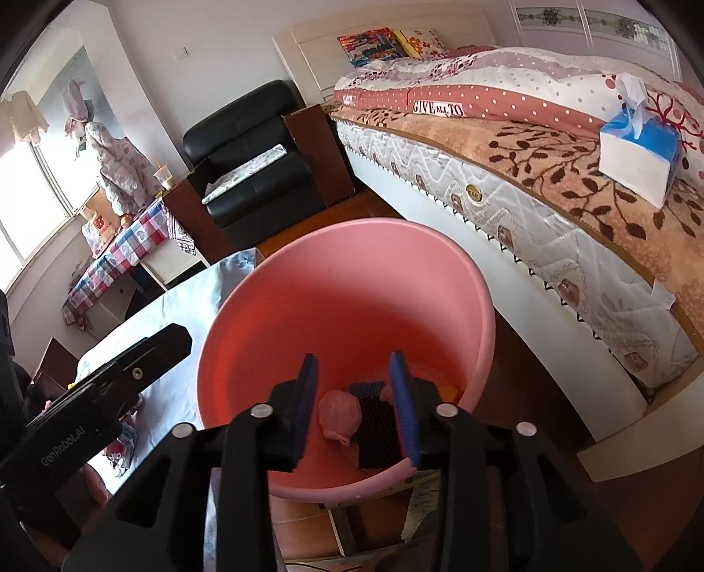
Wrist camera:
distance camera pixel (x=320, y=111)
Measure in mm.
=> 1070 mm
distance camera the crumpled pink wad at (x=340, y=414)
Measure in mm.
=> 311 mm
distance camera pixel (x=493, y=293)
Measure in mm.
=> 570 mm
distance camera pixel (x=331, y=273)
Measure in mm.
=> 270 mm
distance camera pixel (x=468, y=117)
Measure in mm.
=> 413 mm
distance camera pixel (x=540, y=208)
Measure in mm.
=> 306 mm
